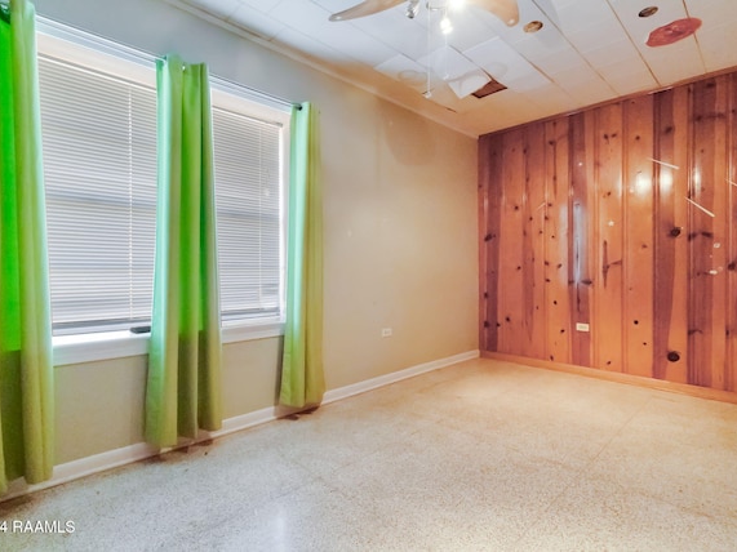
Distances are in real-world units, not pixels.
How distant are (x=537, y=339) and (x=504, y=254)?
1081 millimetres

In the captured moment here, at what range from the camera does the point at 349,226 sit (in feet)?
10.6

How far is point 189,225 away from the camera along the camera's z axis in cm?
222

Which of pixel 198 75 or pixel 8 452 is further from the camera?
pixel 198 75

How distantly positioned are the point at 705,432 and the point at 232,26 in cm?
429

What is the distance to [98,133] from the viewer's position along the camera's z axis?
2.11 m

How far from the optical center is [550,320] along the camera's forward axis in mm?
4077

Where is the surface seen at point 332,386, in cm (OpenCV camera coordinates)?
(-31, 95, 313)

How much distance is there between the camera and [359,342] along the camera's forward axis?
333 centimetres

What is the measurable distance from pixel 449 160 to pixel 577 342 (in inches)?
97.6

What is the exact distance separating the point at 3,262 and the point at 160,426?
1.13 metres

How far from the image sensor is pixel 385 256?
3.54 meters

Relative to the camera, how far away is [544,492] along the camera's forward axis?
182 centimetres

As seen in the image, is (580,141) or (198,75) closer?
(198,75)

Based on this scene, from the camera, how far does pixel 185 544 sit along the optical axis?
59.2 inches

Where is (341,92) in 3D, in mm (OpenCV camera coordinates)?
(-232, -1604, 3160)

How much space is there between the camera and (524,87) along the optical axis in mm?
3337

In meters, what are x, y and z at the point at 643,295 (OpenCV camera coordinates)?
(2.67, 0.19, 3.47)

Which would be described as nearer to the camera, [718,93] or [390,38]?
[390,38]

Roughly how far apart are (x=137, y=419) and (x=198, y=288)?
851mm

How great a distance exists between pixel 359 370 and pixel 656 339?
9.28 ft

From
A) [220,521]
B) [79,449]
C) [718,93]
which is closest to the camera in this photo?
[220,521]

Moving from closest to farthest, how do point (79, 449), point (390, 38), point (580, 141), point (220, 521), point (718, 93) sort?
point (220, 521) < point (79, 449) < point (390, 38) < point (718, 93) < point (580, 141)
